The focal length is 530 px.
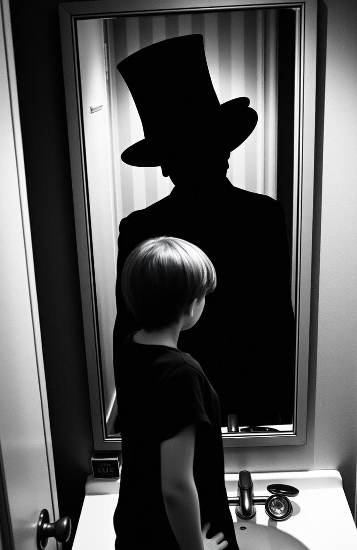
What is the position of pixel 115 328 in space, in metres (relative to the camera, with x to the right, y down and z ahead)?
(-0.16, 0.14, 1.36)

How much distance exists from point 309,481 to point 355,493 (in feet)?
0.51

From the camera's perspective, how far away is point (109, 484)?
57.5 inches

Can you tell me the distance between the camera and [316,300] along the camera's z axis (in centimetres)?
134

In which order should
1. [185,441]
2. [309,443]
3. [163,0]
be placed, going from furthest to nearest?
[309,443] → [163,0] → [185,441]

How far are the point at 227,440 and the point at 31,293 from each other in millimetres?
724

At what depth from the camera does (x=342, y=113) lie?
1.24m

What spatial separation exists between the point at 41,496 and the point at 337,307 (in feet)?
2.68

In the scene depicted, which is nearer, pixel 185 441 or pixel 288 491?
pixel 185 441

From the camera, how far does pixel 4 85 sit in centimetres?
90

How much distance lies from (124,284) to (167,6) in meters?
0.64

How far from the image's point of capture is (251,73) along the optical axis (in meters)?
1.21

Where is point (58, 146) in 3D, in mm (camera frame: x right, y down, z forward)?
(-292, -312, 1289)

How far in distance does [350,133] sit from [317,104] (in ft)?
0.34

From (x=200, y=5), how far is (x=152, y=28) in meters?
0.12

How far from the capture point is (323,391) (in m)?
1.41

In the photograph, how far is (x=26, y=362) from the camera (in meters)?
0.97

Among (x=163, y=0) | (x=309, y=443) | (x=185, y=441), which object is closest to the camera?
(x=185, y=441)

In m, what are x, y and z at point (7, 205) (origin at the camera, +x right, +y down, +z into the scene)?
(-0.29, -0.12, 0.90)

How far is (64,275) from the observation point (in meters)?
1.37

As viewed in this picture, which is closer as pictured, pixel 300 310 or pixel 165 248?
pixel 165 248

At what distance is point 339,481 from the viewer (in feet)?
4.74
